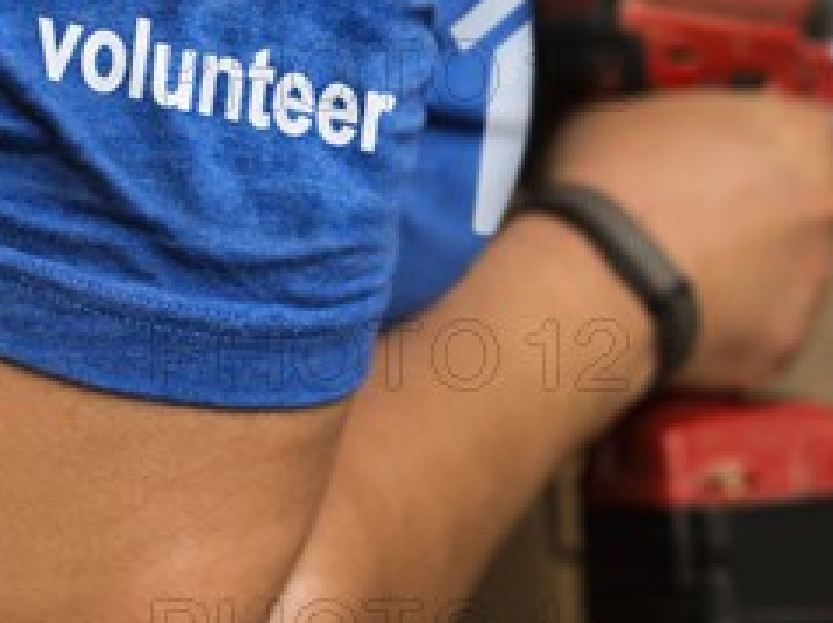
In camera coordinates, the black wristband has a depth of 86.9 cm.
Relative to the camera, the cordless power drill sits at a depth of 91.0 cm.
The front-to-back separation from pixel (211, 103) back to the black battery pack seen at (775, 572) is 25.7 cm.
Of pixel (365, 82) and pixel (579, 316), the one with the larger depth is pixel (579, 316).
